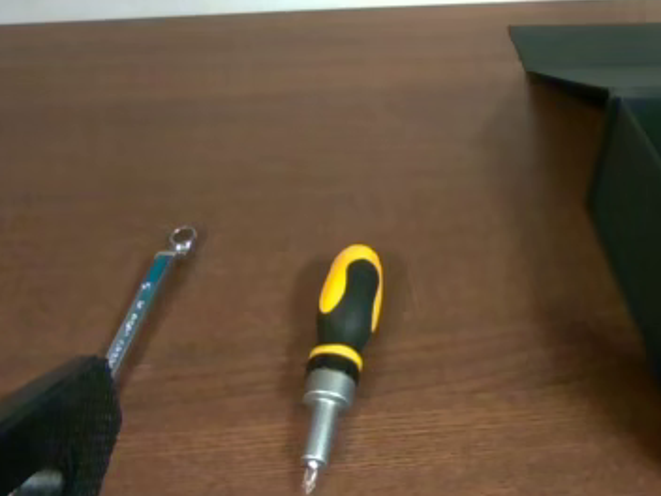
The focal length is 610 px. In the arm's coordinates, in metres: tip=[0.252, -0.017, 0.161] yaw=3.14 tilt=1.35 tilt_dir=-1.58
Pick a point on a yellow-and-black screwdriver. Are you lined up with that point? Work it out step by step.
Yellow-and-black screwdriver: pixel (353, 288)
Spot straight below the gripper: below the picture
Error right in the picture ≈ -0.024 m
Error up in the picture ≈ 0.139 m
Picture right, in the arm's axes = (cos(yaw), sin(yaw)) = (cos(3.14), sin(3.14)) = (-1.000, 0.002)
Picture up, in the arm's axes = (-sin(yaw), cos(yaw)) = (-0.002, -1.000)
Move = error right × picture right + error up × picture up = -0.024 × (-1.000, 0.002) + 0.139 × (-0.002, -1.000) = (0.024, -0.139) m
Goal = tip + move = (0.252, -0.017) + (0.024, -0.139) = (0.276, -0.156) m
Distance to move = √(0.024² + (-0.139)²) = 0.141 m
Lined up (within 0.02 m)? 0.141 ≥ 0.02, so no
